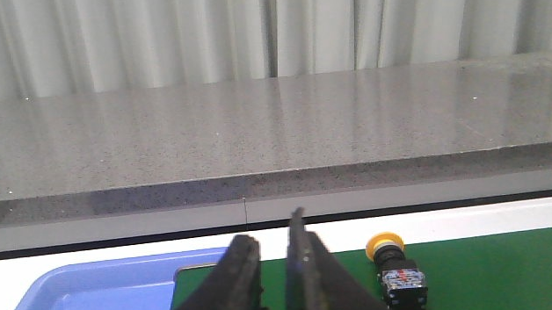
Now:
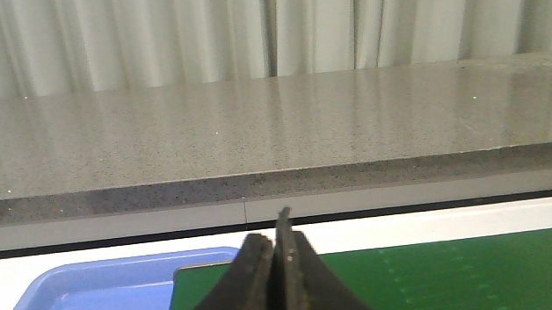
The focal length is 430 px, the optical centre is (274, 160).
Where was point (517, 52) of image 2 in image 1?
[516, 52]
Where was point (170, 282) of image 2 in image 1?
[171, 282]
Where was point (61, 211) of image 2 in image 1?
[63, 211]
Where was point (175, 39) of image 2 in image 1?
[175, 41]
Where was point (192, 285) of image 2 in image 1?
[193, 285]
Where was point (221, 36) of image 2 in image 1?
[221, 37]
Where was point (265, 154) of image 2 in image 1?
[266, 154]
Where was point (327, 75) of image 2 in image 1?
[327, 75]
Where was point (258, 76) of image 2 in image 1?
[259, 77]
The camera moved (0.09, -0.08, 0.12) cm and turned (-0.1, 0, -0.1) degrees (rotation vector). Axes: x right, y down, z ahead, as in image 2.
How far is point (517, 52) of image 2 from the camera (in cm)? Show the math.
In image 1: (516, 52)
Lens distortion: small
Without the rotation = (516, 52) rotated by (0.1, 0, 0.1) degrees = (516, 52)
Disparity in x = 516 - 517 = -1 px, too small to triangulate
Depth ~ 128.6 cm
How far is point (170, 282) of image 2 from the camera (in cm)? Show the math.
In image 1: (171, 282)
Lens distortion: small
Without the rotation = (171, 282) rotated by (0.1, 0, 0.1) degrees = (171, 281)
Disparity in x = 171 - 170 = 1 px, too small to triangulate
Depth ~ 54.9 cm
